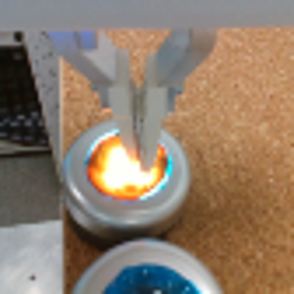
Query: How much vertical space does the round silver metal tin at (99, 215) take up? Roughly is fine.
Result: Its top is 0.04 metres up.
